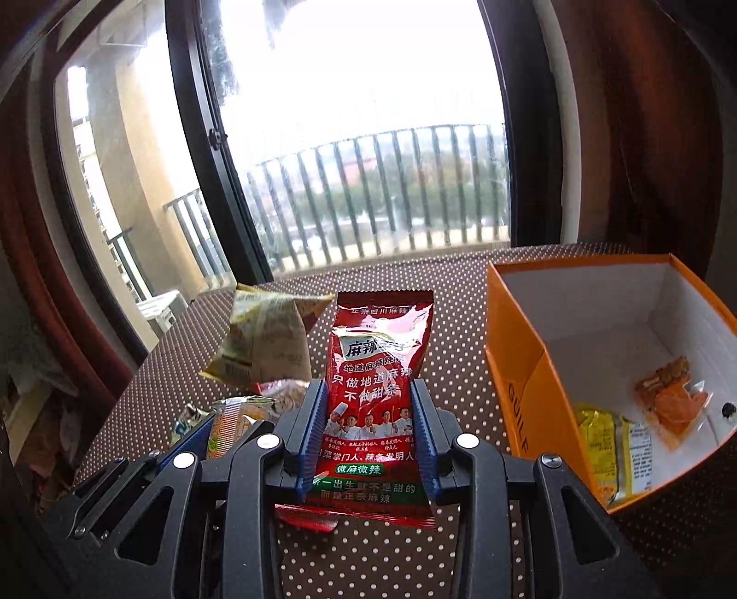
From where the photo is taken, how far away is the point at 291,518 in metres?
0.180

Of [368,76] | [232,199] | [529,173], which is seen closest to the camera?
[368,76]

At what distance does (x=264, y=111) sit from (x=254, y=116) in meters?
0.029

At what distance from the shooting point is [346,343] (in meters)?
0.133

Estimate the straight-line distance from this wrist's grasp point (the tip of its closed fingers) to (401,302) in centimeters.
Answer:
5.2

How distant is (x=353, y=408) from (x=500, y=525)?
75 millimetres

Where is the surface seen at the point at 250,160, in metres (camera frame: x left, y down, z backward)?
(0.298, -0.396, -0.593)

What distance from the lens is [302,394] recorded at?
249 mm

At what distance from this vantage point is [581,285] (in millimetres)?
246

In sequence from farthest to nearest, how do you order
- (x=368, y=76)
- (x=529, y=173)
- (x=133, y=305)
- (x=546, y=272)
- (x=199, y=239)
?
1. (x=199, y=239)
2. (x=133, y=305)
3. (x=529, y=173)
4. (x=368, y=76)
5. (x=546, y=272)

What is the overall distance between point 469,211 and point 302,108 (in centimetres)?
48.1

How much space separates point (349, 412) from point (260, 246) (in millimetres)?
719

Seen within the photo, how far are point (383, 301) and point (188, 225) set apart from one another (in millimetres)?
2552

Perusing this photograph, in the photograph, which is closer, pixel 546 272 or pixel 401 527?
pixel 401 527

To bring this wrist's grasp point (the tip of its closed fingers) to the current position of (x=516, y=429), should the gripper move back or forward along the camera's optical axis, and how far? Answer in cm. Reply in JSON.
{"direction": "forward", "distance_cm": 7.9}

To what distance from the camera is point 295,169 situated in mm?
614

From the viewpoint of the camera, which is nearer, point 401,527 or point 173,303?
point 401,527

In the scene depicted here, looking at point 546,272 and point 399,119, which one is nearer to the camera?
point 546,272

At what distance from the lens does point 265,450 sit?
0.071 metres

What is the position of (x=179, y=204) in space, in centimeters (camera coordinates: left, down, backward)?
(160.8, -96.4, -189.2)

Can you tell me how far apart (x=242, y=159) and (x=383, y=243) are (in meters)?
0.438

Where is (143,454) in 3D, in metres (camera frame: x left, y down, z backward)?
(0.308, 0.184, -0.264)

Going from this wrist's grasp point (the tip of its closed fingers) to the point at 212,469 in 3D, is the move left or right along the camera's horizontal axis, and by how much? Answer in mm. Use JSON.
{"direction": "left", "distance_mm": 47}

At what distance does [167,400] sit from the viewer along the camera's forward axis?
344 millimetres

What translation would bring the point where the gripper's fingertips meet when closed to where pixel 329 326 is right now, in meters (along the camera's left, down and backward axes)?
(0.059, -0.025, -0.281)

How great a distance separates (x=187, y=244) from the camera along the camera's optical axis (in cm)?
213.9

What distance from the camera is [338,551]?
0.560 ft
